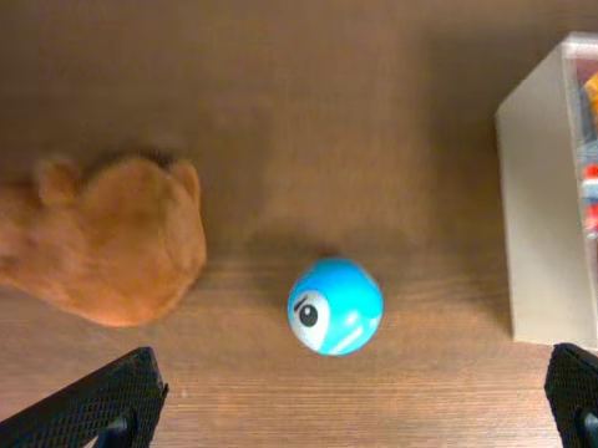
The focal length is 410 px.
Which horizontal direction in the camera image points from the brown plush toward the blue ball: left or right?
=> right
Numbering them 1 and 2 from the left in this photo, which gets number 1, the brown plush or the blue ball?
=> the brown plush
